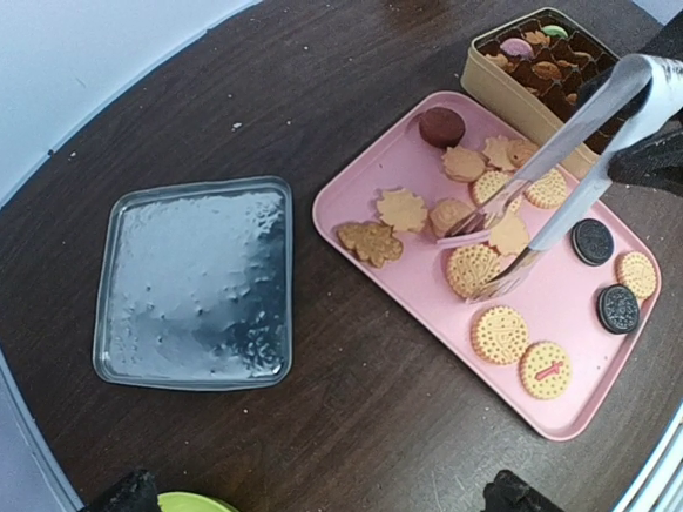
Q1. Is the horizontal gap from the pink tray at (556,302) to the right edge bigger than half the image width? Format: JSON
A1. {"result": "no"}

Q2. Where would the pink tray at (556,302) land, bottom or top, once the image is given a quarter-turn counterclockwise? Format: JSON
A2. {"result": "top"}

